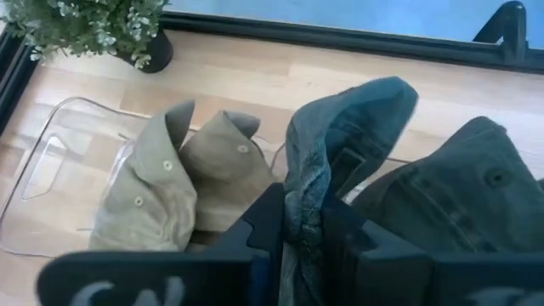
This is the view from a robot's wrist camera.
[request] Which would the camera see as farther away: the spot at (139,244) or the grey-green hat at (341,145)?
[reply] The spot at (139,244)
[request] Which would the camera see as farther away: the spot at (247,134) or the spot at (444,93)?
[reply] The spot at (444,93)
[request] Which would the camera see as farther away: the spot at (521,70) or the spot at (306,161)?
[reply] The spot at (521,70)
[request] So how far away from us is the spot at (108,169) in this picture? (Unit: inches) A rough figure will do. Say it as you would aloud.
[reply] Sixteen inches
